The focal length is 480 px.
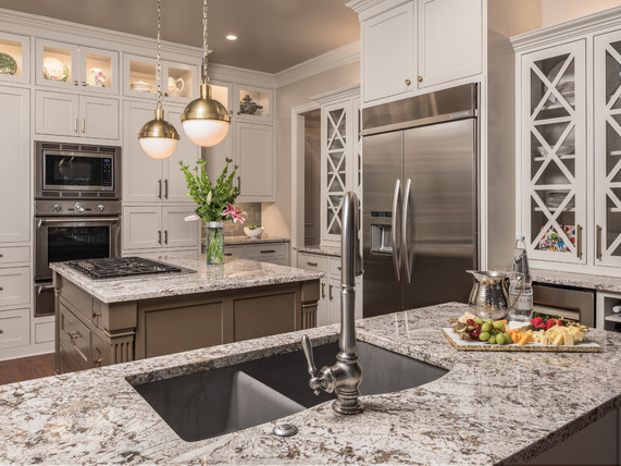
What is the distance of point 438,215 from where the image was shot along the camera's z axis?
9.99 feet

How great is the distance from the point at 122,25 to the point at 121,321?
3208mm

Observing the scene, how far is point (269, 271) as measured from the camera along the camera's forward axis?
2.77m

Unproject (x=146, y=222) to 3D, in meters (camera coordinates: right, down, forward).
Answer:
(-1.58, -0.10, 4.59)

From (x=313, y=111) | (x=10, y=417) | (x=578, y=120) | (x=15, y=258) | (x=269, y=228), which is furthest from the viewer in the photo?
(x=269, y=228)

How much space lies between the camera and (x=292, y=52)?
4846 mm

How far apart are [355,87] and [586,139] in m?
1.97

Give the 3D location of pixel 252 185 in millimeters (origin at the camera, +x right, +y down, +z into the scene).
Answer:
(-673, -552, 5570)

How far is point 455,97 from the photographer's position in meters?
2.93

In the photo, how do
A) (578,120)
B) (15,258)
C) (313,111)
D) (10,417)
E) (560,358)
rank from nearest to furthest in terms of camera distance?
1. (10,417)
2. (560,358)
3. (578,120)
4. (15,258)
5. (313,111)

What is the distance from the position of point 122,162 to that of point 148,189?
34 centimetres

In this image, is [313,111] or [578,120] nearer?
[578,120]

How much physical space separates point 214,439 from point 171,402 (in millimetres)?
398

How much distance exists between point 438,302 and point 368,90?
5.35 feet

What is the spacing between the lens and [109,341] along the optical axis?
6.90 ft

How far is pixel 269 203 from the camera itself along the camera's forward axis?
19.2 ft

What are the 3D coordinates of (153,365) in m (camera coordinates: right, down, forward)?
(-0.39, 0.33, 1.18)

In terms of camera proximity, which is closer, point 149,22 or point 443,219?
point 443,219

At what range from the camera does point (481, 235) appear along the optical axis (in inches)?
112

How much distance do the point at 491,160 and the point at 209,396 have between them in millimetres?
2249

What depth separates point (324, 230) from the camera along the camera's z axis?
4752mm

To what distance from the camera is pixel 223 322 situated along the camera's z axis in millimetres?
2415
